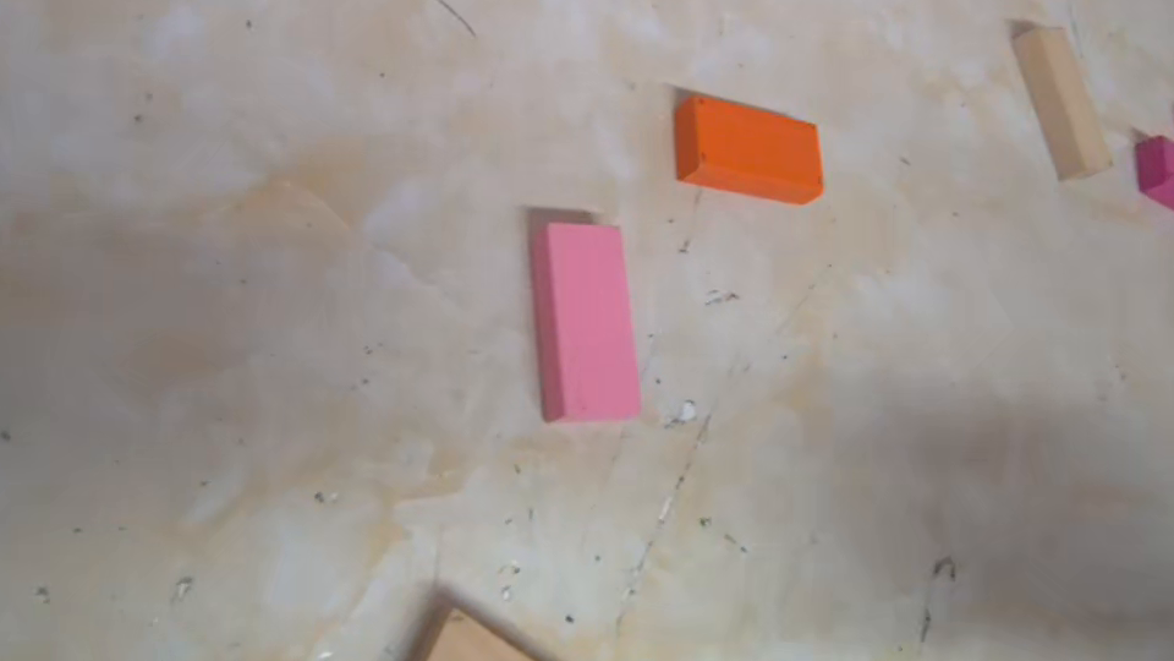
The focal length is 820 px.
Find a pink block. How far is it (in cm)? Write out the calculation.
Location: (580, 256)
Opposite edges: (578, 224), (593, 420)
Size in pixels = sqrt((593 - 578)**2 + (420 - 224)**2) = 197 px
True size ~ 6.0 cm
Depth = focal length * true size / size in pixels = 820 * 6.0 / 197 = 25.0 cm
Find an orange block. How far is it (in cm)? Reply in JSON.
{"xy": [744, 148], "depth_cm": 31.5}
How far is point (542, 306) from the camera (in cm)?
27.2
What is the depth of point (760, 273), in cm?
32.3
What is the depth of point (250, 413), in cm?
23.1
